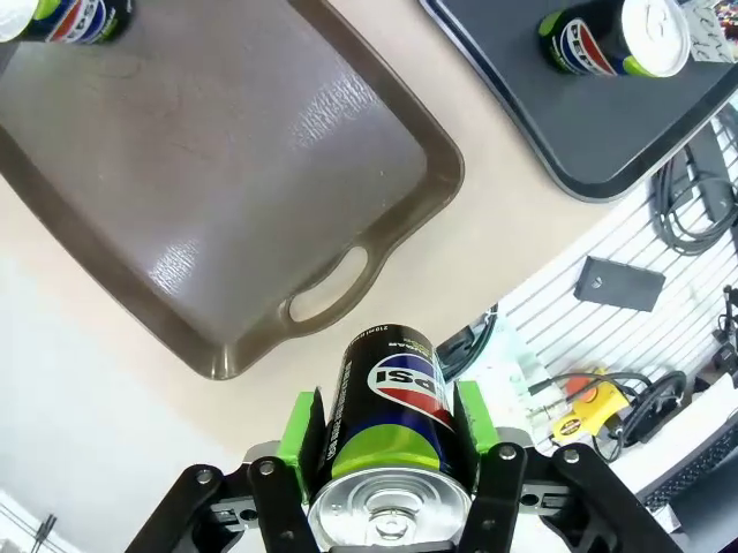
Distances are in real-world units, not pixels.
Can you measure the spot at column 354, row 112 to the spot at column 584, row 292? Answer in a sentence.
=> The direct distance between the spot at column 354, row 112 and the spot at column 584, row 292 works out to 40.4 cm.
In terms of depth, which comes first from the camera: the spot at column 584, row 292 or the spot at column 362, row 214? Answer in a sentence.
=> Out of the spot at column 584, row 292 and the spot at column 362, row 214, closest to the camera is the spot at column 362, row 214.
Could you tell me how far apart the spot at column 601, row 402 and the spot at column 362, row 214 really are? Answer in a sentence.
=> Measured in 3D, the distance from the spot at column 601, row 402 to the spot at column 362, row 214 is 49.1 cm.
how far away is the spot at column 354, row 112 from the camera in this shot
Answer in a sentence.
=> The camera sees the spot at column 354, row 112 at a depth of 27.8 cm.
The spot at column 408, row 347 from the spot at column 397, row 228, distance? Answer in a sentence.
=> The distance from the spot at column 408, row 347 to the spot at column 397, row 228 is 16.5 cm.
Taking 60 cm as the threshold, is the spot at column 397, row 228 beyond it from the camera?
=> Nope.
